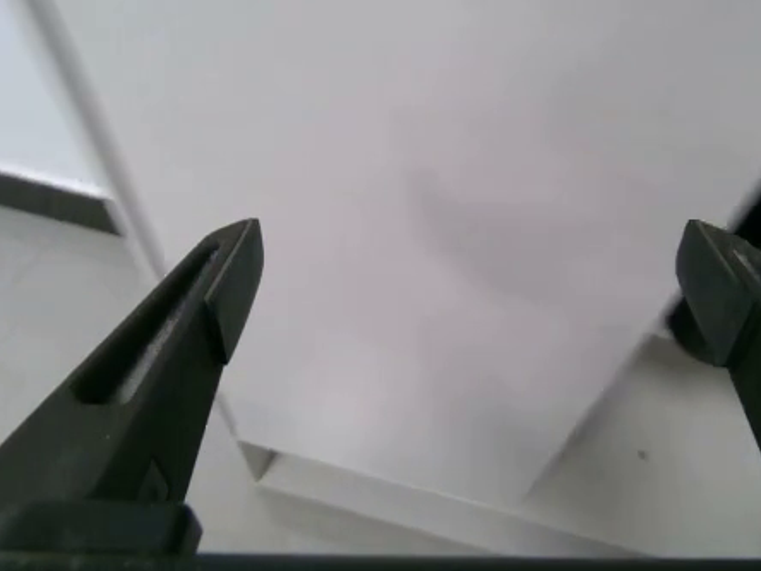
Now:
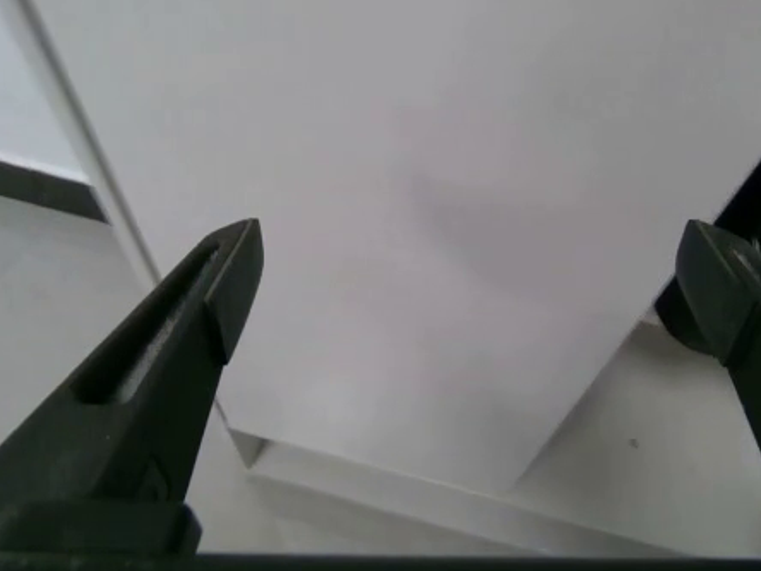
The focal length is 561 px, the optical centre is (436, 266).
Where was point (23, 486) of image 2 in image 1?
on the gripper
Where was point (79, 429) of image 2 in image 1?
on the gripper
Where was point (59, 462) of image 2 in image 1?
on the gripper
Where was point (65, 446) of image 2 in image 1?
on the gripper
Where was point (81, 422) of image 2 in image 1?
on the gripper
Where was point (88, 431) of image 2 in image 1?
on the gripper
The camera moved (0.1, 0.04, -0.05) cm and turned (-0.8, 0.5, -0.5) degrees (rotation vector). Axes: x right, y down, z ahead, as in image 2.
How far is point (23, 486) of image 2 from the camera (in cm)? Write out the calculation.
Same point in image 1: it moves with the camera, so can't triangulate
Depth ~ 6.2 cm
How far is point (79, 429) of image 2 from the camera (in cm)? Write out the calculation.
Same point in image 1: it moves with the camera, so can't triangulate
Depth ~ 6.8 cm
